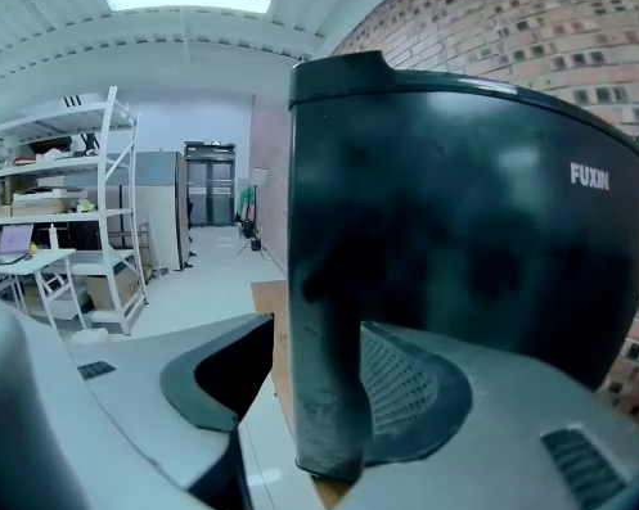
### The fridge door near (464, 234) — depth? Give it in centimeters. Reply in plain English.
Looking through the camera, the fridge door near (464, 234) is about 9.7 centimeters away.

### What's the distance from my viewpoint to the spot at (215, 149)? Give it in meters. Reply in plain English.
Measured from the camera, the spot at (215, 149) is 4.542 meters away.

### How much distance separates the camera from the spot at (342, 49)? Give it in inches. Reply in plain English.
Along the camera's viewing axis, the spot at (342, 49) is 39.3 inches out.

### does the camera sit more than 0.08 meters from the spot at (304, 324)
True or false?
true

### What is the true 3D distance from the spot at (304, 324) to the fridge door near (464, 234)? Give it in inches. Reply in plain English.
The estimated distance from the fridge door near (464, 234) to the spot at (304, 324) is 4.5 inches.

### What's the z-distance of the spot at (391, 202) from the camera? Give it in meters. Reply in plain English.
In this image, the depth of the spot at (391, 202) is roughly 0.105 meters.

